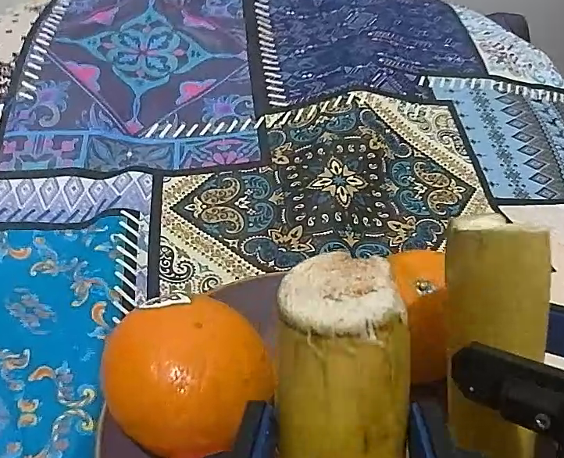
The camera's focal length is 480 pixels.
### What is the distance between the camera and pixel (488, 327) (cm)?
12.9

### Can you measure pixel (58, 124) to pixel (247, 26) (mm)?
206

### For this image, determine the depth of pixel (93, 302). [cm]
22.5

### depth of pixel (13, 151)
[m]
0.294

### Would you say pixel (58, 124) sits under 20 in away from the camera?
yes

